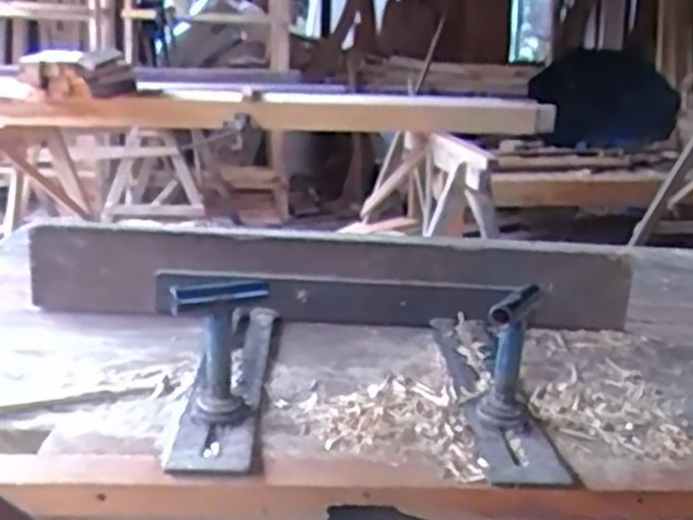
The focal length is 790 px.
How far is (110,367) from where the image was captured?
748mm

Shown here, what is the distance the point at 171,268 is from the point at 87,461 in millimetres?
313

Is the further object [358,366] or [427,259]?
[427,259]

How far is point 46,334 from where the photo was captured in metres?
0.822

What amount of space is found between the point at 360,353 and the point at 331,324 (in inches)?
3.11

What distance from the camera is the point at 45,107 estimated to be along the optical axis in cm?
269.1

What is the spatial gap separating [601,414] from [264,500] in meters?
0.314

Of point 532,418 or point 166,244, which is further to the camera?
point 166,244

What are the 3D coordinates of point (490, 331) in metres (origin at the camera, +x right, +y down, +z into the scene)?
(0.158, 0.078, 0.857)

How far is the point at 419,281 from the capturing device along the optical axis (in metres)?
0.885

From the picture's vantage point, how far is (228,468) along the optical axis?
1.932ft

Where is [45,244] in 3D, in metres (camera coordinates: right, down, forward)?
(-0.328, -0.017, 0.873)

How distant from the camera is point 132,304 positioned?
0.886m

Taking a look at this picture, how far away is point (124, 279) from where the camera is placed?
887 millimetres

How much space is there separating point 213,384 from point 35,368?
0.193m

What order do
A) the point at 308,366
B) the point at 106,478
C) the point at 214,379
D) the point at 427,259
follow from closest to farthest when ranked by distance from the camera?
the point at 106,478 → the point at 214,379 → the point at 308,366 → the point at 427,259

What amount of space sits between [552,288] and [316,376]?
1.011 feet

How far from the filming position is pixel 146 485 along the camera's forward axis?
1.892 ft

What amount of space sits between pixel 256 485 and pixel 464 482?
155 millimetres

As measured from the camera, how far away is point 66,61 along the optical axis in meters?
2.597

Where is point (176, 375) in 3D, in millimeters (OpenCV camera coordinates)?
(-158, 107, 736)

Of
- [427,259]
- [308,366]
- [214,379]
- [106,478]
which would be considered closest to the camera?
[106,478]
